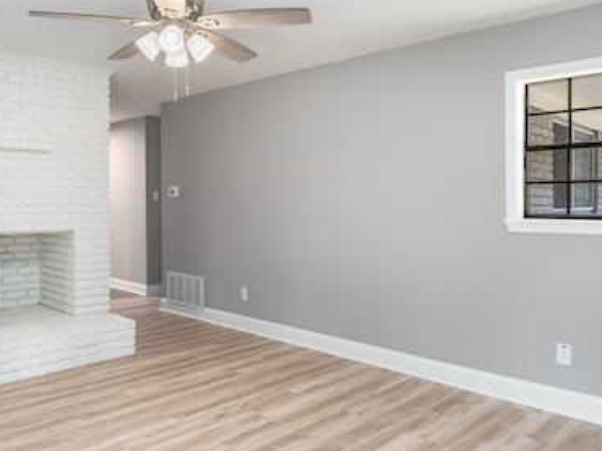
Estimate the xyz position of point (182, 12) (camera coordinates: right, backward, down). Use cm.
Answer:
(-58, -248, -104)

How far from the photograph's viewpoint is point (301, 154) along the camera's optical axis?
15.9ft

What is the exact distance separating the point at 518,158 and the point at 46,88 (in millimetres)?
3739

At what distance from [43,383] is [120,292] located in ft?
11.5

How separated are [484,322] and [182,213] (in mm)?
3560

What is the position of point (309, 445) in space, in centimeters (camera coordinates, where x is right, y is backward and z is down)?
(4, -294, 121)

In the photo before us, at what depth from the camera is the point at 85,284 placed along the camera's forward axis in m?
4.59

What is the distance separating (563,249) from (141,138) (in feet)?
17.7

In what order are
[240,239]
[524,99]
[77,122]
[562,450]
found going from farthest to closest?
[240,239] → [77,122] → [524,99] → [562,450]

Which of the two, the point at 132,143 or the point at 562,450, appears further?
the point at 132,143

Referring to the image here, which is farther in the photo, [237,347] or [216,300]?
[216,300]

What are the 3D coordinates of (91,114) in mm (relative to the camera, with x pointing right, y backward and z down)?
(-1904, -4600, -1009)

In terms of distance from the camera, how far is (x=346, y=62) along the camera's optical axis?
4.45 meters

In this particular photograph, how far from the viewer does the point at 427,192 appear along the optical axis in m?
4.02

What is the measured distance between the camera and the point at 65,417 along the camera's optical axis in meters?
3.17

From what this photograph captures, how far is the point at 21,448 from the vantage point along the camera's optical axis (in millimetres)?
2772

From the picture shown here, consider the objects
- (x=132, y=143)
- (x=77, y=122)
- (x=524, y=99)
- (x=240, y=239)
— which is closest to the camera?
(x=524, y=99)

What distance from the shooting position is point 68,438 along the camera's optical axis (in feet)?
9.51

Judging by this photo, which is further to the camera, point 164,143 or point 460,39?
point 164,143

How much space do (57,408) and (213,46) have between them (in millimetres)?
2476

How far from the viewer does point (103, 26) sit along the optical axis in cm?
347

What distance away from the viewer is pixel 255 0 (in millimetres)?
3038

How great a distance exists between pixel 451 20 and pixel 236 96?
8.14 ft
